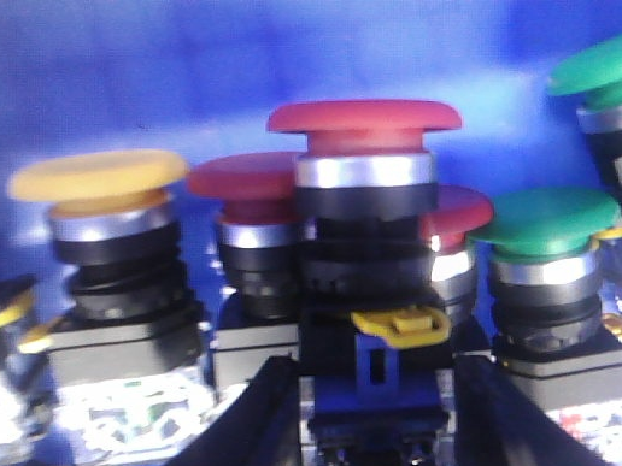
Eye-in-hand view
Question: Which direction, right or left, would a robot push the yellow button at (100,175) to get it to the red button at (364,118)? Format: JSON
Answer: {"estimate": "right"}

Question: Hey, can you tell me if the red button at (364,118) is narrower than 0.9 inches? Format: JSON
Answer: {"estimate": true}

